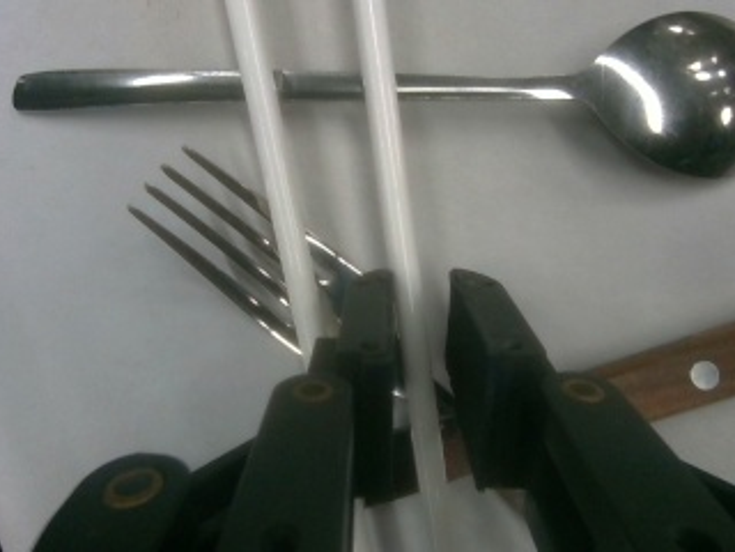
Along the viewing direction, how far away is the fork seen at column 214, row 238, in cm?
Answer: I'd say 11.9 centimetres.
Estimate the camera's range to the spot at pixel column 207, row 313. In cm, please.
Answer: Close to 11.8 centimetres.
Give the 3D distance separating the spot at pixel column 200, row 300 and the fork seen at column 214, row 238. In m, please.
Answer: I get 0.015 metres.
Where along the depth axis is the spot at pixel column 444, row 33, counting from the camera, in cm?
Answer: It's about 12.1 centimetres away.
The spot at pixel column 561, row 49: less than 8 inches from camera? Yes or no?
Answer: yes
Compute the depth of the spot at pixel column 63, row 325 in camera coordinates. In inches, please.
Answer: About 4.7 inches.
